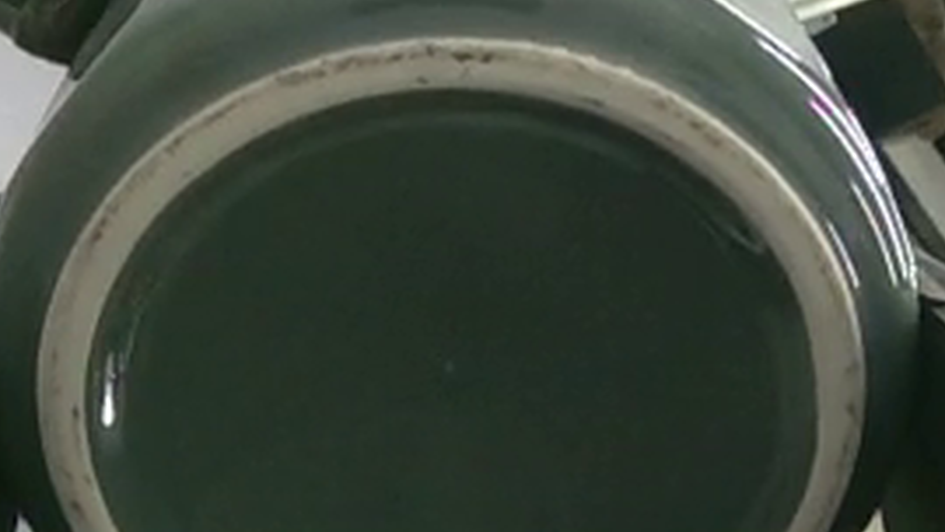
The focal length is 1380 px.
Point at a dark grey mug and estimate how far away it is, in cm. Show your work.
Position in the image: (453, 281)
Edge pixels: (89, 57), (868, 514)
Size in pixels = √((868 − 89)² + (514 − 57)²) = 903 px
Physical size ≈ 7.5 cm
Depth = focal length × physical size / size in pixels = 1380 × 7.5 / 903 = 11.5 cm
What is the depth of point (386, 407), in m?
0.11
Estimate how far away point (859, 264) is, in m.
0.11
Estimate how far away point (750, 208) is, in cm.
10.5
